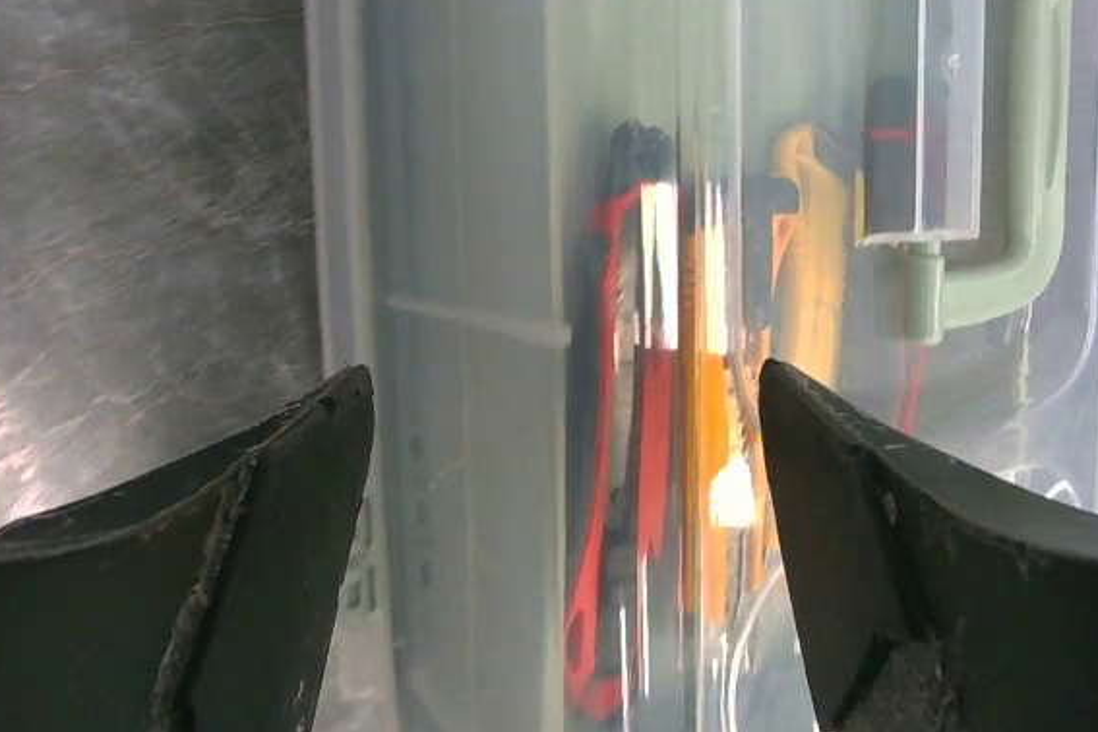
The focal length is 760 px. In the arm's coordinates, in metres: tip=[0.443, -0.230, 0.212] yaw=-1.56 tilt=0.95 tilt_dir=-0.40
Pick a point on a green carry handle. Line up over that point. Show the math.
Green carry handle: at (1042, 68)
Spot straight below the gripper: (344, 325)
Error right in the image: about 0.133 m
Error up in the image: about 0.076 m
Image right, in the arm's axes = (cos(yaw), sin(yaw)) = (cos(-1.56), sin(-1.56)) = (0.011, -1.000)
Image up, in the arm's axes = (-sin(yaw), cos(yaw)) = (1.000, 0.011)
Move = error right * image right + error up * image up = 0.133 * (0.011, -1.000) + 0.076 * (1.000, 0.011) = (0.077, -0.132) m
New position = tip + move = (0.443, -0.230) + (0.077, -0.132) = (0.520, -0.362) m
Distance to move = sqrt(0.077^2 + (-0.132)^2) = 0.153 m
Lined up already (within 0.02 m)? 0.153 >= 0.02, so no
